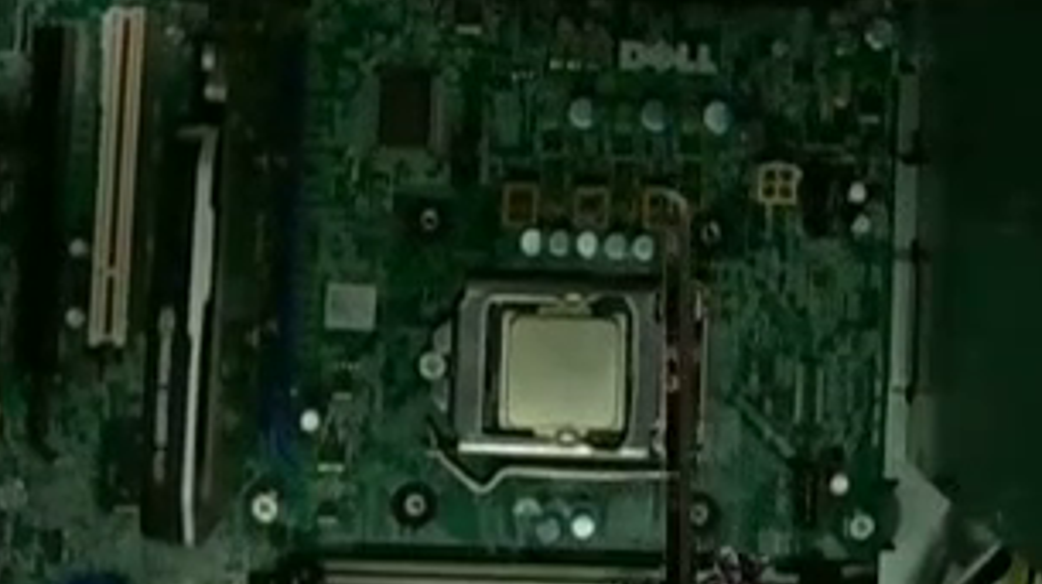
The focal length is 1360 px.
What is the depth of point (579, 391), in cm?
35.8
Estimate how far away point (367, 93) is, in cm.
36.3
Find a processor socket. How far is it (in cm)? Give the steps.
Location: (561, 363)
Edges: (556, 285), (556, 459)
Size in the image = 459 - 285 = 174 px
Actual size ≈ 4.6 cm
Depth = focal length · actual size / size in the image = 1360 · 4.6 / 174 = 36.0 cm
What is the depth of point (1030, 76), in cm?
29.5
